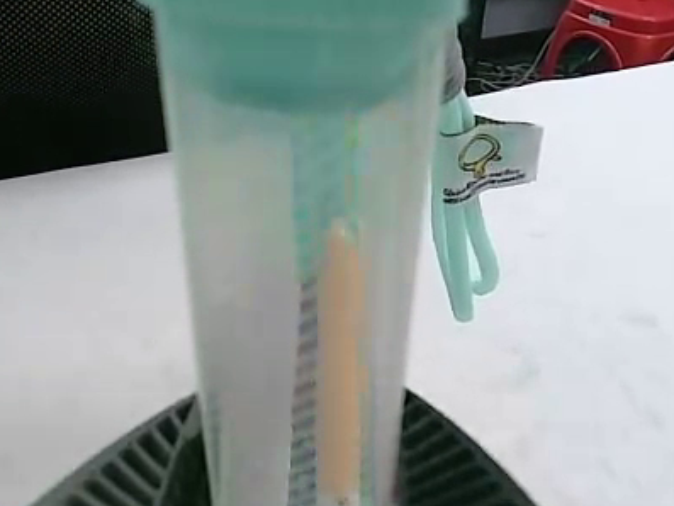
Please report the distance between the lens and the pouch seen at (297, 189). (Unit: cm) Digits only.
9.4
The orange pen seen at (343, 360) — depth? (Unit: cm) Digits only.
10.4
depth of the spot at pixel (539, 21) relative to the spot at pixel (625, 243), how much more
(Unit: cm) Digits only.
170.7
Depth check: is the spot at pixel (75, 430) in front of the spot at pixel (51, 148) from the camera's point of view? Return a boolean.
True
